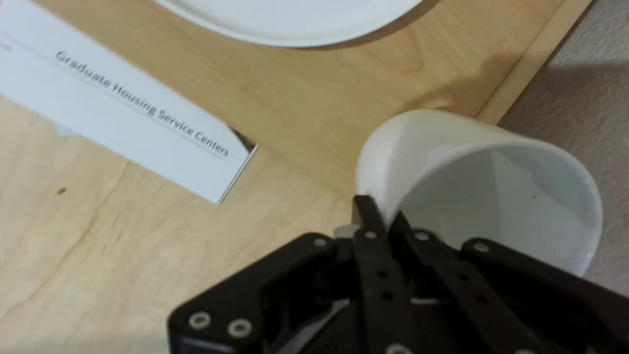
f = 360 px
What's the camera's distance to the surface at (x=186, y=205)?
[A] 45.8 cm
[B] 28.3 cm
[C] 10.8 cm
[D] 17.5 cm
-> [B] 28.3 cm
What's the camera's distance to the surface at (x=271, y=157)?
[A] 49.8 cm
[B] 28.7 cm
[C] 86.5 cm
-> [B] 28.7 cm
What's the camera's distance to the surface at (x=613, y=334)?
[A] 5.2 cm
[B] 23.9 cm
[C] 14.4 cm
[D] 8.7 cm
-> [D] 8.7 cm
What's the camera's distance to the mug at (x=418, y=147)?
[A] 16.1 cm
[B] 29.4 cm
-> [A] 16.1 cm
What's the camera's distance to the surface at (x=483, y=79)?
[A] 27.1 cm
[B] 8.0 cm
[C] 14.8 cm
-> [A] 27.1 cm
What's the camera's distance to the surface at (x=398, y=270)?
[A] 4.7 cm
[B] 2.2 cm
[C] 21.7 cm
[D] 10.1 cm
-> [D] 10.1 cm
